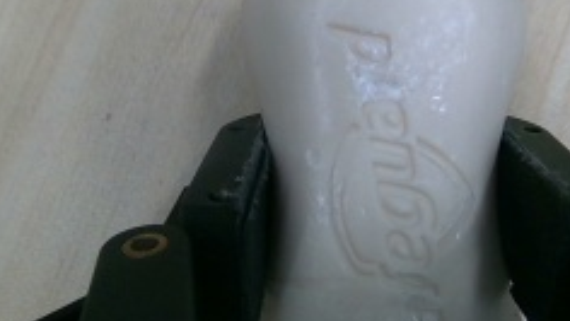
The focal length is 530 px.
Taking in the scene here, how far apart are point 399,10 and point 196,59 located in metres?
0.061

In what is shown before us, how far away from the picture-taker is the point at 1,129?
124 mm

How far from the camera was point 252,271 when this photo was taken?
0.074m

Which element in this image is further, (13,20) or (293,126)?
(13,20)

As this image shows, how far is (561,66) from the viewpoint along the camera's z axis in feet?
0.368

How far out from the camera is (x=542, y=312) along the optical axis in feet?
0.235

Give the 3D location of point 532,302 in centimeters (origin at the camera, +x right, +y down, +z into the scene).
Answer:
(3.6, 2.1, 7.4)

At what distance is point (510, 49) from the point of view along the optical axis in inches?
2.96

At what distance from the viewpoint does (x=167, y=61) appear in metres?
0.121

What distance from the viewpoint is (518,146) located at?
0.079 metres

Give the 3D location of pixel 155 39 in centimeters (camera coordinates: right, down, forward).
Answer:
(-2.9, -2.8, 12.1)

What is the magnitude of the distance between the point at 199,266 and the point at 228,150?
0.063 ft

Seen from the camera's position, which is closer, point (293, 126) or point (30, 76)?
point (293, 126)

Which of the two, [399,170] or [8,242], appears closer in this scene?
[399,170]

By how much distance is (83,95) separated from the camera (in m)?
0.123

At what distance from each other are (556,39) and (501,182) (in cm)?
5.1

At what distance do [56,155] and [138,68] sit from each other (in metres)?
0.027

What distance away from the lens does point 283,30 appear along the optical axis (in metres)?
0.075

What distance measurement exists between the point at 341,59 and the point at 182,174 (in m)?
0.060

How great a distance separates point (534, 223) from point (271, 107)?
4.2 centimetres

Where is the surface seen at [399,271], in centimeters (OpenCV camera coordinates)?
(1.5, 1.5, 7.0)
